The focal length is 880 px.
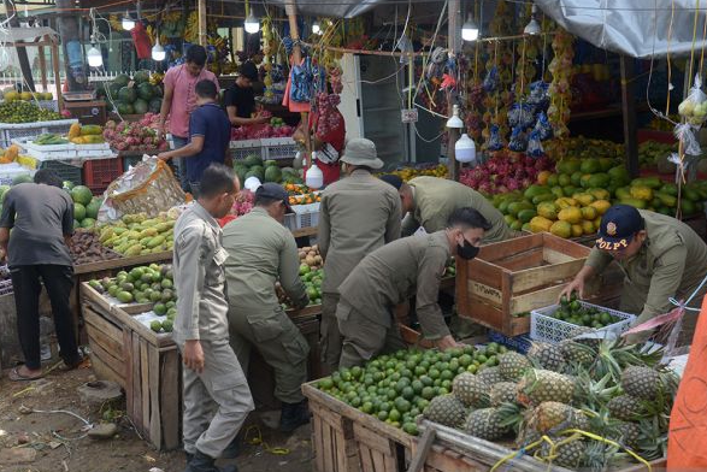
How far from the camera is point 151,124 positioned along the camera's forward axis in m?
12.7

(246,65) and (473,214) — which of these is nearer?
(473,214)

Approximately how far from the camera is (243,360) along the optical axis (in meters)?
6.40

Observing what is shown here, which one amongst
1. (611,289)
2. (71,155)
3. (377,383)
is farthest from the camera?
(71,155)

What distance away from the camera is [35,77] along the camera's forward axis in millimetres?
30277

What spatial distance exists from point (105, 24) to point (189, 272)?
18.1m

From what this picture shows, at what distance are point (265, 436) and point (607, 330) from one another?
2695 mm

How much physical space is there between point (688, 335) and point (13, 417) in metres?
5.17

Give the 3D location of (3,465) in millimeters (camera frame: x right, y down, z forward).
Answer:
(-2537, 1660, 6306)

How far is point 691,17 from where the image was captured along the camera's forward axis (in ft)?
19.3

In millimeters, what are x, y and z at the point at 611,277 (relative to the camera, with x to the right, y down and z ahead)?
(1880, 304, 6468)

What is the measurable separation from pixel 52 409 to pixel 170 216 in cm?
264

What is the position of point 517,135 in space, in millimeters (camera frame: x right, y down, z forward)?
(1622, -995, 8787)

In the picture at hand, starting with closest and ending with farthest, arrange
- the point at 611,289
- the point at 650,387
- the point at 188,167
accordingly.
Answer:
the point at 650,387
the point at 611,289
the point at 188,167

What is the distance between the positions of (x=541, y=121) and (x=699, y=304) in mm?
2998

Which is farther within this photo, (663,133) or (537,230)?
(663,133)

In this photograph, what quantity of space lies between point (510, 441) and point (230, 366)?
2.03 m

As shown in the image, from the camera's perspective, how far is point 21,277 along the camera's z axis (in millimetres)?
7483

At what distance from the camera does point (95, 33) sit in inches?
611

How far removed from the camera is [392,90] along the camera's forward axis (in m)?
13.7

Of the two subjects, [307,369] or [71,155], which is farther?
[71,155]

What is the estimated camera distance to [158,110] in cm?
1446

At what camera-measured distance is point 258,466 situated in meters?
6.16
